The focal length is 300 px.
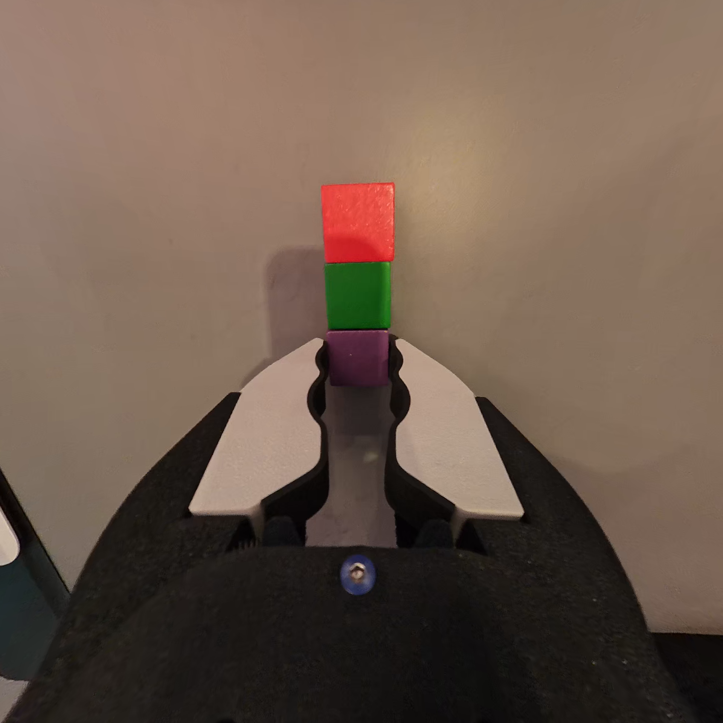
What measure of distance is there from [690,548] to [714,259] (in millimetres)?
173

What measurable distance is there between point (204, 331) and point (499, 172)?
0.486ft

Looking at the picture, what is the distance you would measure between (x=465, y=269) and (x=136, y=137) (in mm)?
146

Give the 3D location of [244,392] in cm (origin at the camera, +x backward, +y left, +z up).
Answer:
(-9.4, 3.6, -1.0)

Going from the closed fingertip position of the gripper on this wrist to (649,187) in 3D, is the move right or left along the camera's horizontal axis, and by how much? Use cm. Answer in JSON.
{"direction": "right", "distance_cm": 11.4}

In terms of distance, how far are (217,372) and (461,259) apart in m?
0.13

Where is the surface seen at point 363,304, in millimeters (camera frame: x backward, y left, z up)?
(-117, -1, 22)

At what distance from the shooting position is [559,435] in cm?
16.1

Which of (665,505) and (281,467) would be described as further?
(665,505)

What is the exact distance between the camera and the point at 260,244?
0.13m

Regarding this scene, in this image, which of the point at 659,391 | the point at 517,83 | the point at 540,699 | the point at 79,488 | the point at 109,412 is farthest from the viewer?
the point at 79,488

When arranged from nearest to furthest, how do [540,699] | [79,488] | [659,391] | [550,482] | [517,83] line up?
[540,699] → [550,482] → [517,83] → [659,391] → [79,488]

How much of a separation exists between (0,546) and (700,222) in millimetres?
436

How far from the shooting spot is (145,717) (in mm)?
36

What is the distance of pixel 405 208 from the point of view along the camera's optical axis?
4.98 inches

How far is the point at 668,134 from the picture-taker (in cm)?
11.3

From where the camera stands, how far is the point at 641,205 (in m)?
0.12

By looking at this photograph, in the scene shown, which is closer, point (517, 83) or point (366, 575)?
point (366, 575)

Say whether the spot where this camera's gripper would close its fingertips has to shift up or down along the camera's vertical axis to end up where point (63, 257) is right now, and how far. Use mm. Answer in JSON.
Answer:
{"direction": "up", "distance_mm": 41}

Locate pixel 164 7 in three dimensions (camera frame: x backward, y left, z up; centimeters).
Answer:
(-10.7, 7.0, 12.5)

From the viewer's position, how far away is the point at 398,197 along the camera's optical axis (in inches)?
4.93

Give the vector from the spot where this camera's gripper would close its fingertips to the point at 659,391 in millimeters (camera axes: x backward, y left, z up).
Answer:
(-5, -148, -22)

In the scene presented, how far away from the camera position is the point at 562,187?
0.12 m

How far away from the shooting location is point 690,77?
0.349ft

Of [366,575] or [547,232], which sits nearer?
[366,575]

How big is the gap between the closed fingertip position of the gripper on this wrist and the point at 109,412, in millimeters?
147
